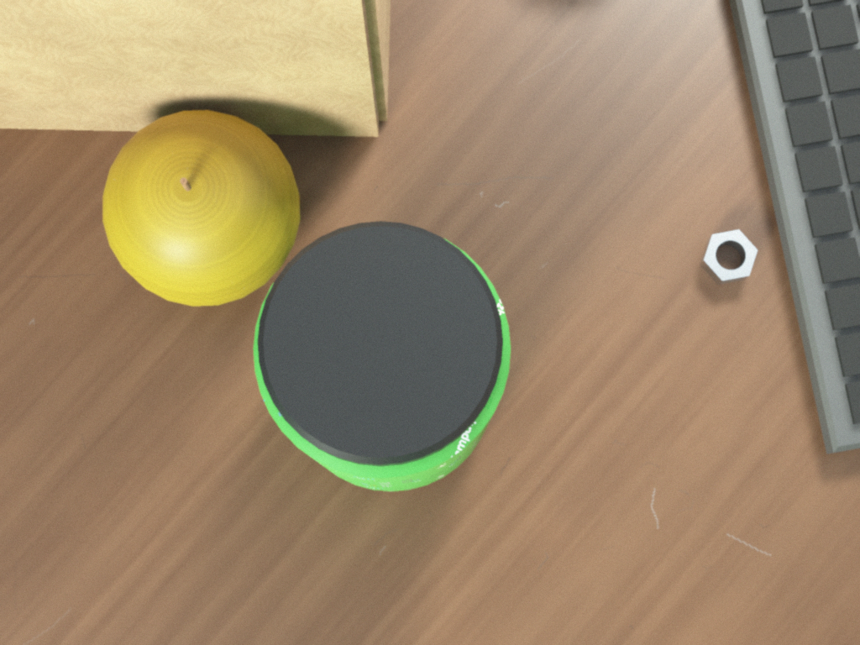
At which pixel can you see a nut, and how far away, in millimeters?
(739, 245), 613 millimeters

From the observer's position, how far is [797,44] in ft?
2.018

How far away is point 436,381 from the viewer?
46.2 cm

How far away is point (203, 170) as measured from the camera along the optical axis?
1.817ft

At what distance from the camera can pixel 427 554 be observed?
1.976 feet

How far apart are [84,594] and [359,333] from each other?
8.14 inches

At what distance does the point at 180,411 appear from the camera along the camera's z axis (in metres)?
0.610

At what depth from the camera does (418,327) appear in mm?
464

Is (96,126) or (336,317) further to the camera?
(96,126)

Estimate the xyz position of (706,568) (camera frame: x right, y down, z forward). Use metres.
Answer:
(0.110, 0.098, 0.601)

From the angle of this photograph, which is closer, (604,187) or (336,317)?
(336,317)

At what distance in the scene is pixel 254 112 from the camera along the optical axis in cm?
59.5

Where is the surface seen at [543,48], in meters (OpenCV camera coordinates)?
(0.048, -0.115, 0.632)

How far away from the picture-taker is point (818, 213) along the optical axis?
605mm

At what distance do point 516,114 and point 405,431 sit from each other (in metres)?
0.211

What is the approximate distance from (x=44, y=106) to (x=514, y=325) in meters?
0.206

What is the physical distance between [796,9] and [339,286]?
0.264m

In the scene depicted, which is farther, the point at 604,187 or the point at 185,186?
the point at 604,187
